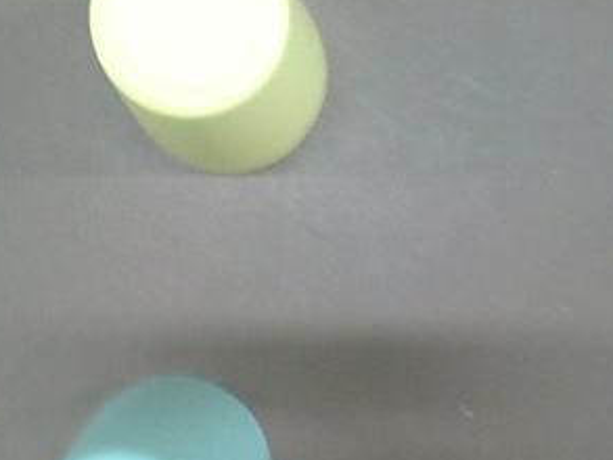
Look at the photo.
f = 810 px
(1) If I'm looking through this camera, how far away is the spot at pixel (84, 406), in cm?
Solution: Approximately 31.2 cm.
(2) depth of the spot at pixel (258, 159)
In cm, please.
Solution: Approximately 29.8 cm.
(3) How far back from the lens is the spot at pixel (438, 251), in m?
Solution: Approximately 0.308 m.
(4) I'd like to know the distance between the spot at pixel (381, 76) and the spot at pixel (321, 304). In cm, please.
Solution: Approximately 8.9 cm.
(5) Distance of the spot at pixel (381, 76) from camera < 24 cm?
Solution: Nope.
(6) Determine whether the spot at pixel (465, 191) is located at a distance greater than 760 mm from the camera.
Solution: Nope.
